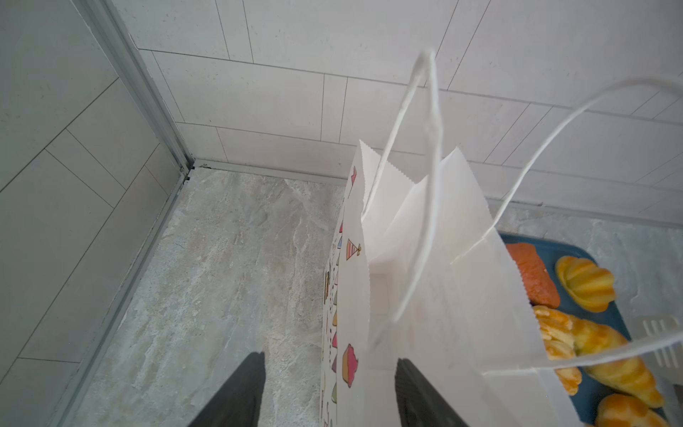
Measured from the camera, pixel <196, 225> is 451 mm away.
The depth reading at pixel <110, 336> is 362 mm.
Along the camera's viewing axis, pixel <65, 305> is 338 mm out.
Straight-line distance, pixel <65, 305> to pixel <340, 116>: 500 mm.
